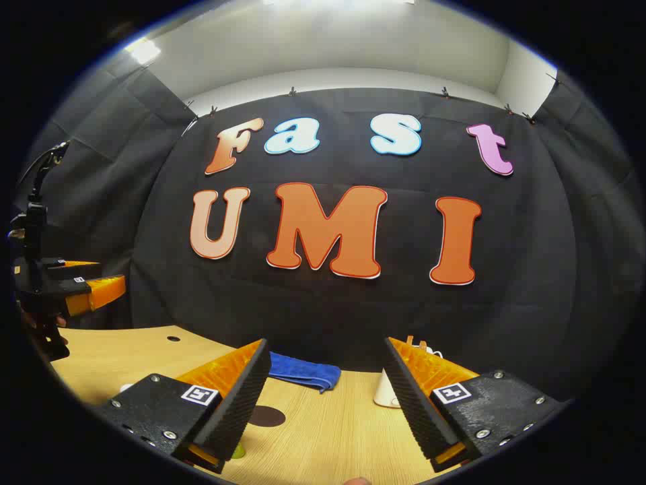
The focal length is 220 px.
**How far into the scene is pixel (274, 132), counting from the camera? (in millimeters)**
approximately 774 mm

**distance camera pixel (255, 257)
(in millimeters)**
approximately 664 mm

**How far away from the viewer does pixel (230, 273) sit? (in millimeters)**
approximately 677 mm

